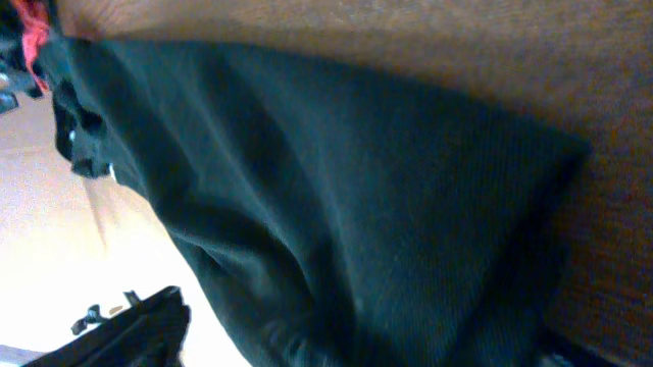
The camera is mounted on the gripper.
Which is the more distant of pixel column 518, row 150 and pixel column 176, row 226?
pixel column 176, row 226
